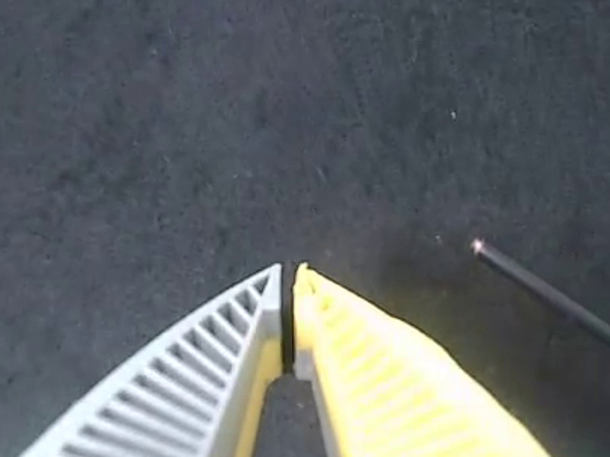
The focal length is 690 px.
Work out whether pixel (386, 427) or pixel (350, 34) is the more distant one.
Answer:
Pixel (350, 34)
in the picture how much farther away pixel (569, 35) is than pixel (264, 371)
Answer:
Approximately 32 mm
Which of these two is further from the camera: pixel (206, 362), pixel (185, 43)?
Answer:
Pixel (185, 43)
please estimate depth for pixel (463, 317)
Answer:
Approximately 142 mm
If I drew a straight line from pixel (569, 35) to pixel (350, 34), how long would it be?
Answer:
Approximately 48 mm
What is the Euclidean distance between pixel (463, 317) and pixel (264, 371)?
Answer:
Approximately 48 mm
